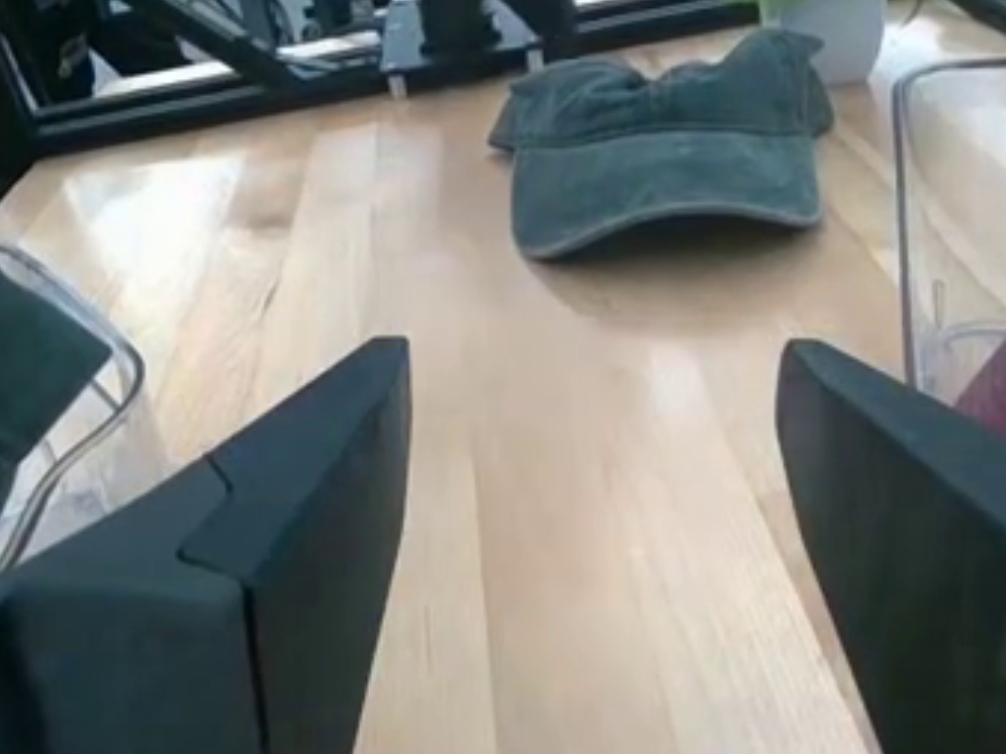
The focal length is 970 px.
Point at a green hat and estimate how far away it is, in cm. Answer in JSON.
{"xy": [672, 143], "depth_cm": 48.2}
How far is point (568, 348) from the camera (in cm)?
42.2
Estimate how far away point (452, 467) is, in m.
0.365
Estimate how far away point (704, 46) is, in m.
0.747
